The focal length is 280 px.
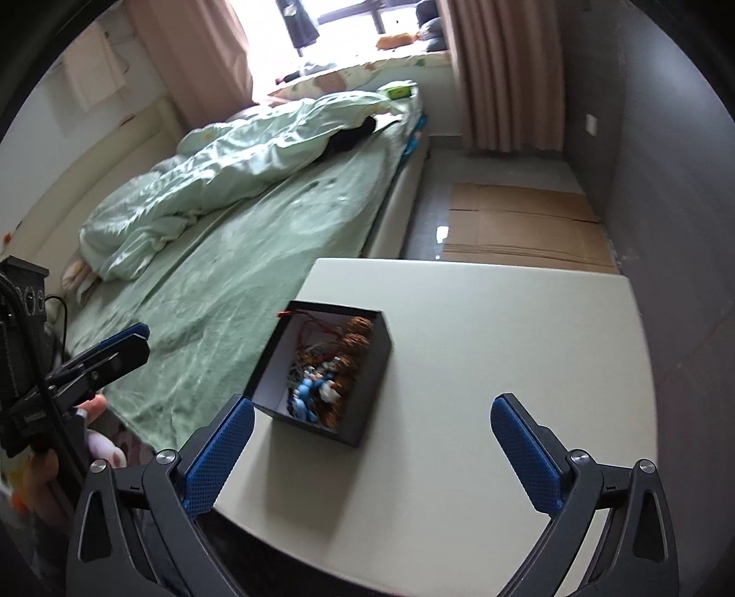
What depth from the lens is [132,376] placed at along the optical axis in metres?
0.38

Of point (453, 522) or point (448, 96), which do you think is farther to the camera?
point (448, 96)

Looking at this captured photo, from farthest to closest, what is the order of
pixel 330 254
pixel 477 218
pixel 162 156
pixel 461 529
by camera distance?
1. pixel 162 156
2. pixel 477 218
3. pixel 330 254
4. pixel 461 529

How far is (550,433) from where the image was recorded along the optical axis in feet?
0.24

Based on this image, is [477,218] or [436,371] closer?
[436,371]

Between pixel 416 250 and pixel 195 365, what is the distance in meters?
0.85

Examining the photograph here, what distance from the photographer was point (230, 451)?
0.08 metres

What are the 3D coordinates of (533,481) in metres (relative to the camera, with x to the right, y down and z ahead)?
(0.051, 0.053, 0.068)

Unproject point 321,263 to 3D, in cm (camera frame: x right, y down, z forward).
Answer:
(-7.2, -7.6, 39.6)

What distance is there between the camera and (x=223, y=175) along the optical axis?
2.020 feet

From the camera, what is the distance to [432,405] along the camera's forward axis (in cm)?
24.5

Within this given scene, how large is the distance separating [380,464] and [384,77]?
1.76m

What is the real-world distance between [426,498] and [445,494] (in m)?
0.02

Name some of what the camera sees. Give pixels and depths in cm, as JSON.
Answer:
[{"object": "black open box", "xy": [373, 367], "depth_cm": 24.4}, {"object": "green blanket", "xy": [256, 258], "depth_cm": 45.2}, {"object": "cream table", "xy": [506, 343], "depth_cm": 25.8}]

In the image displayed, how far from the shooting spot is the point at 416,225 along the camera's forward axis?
1101 mm

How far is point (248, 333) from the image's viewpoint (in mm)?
354

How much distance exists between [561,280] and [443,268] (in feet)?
0.48

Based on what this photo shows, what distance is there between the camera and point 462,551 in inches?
6.20
